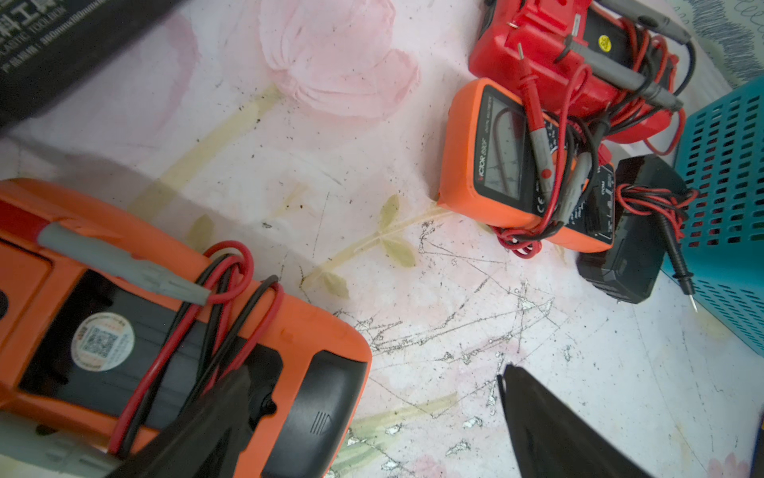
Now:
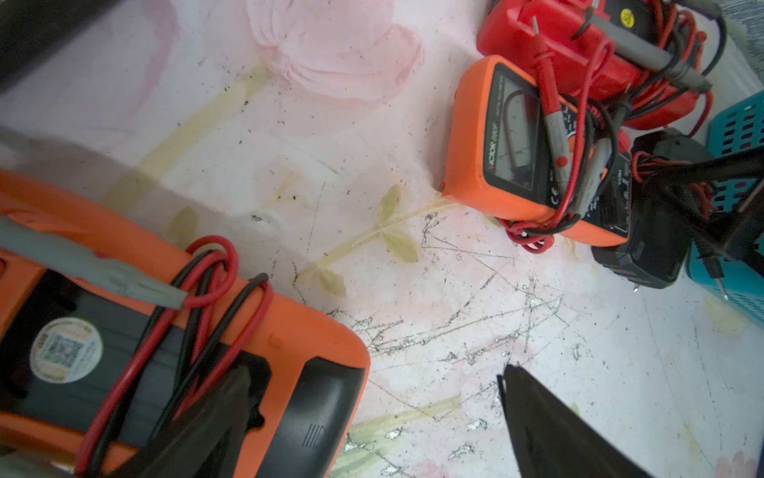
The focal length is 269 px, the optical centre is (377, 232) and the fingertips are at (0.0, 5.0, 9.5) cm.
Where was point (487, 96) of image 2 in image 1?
[476, 114]
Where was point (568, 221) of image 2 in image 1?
[553, 227]
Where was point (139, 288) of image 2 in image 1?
[170, 286]
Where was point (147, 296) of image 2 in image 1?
[176, 293]
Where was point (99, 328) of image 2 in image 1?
[132, 322]
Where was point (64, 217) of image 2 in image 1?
[100, 223]
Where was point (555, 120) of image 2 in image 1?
[540, 136]
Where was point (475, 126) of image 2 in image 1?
[466, 142]
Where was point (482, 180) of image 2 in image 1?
[472, 190]
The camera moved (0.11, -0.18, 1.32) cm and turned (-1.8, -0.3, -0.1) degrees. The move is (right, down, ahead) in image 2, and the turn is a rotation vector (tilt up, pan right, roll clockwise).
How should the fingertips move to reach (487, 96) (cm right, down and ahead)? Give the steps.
Match in image 1: (476, 114)
Lens distortion: small
Without the rotation = (476, 114) rotated by (1.8, 0.3, 0.1) degrees = (479, 104)
Shift in x = 479 - 487 = -8 px, too small to triangulate
Estimated depth ≈ 14.9 cm
Right of the camera ≈ 6.1 cm
Down from the camera ≈ -7.1 cm
From the fingertips = (right, down, depth) - fingertips = (6.1, -7.1, 14.9) - (0.0, 5.0, 9.5) = (6.1, -12.1, 5.4) cm
Between the fingers? no
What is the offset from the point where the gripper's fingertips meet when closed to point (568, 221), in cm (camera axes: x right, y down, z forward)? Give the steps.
Match in image 1: (553, 227)
Lens distortion: small
Without the rotation = (553, 227) rotated by (1.8, 0.3, 0.1) degrees = (555, 219)
Shift in x = 555 - 568 = -13 px
Pixels from centre = 555 - 377 = 178 px
Depth = (focal length × move right - pixels from centre × move ahead) / shift = (269 × 0.11 - 178 × 1.32) / (-13) = (29.59 - 234.96) / (-13) = -205.37 / (-13) = 15.8 cm
Right of the camera = (x - centre x) × depth / focal length = (568 - 377) × 15.8 / 269 = 11.2 cm
Down from the camera = (y - centre y) × depth / focal length = (221 - 232) × 15.8 / 269 = -0.6 cm
From the fingertips = (right, down, depth) - fingertips = (11.2, -0.6, 15.8) - (0.0, 5.0, 9.5) = (11.2, -5.6, 6.3) cm
Between the fingers? no
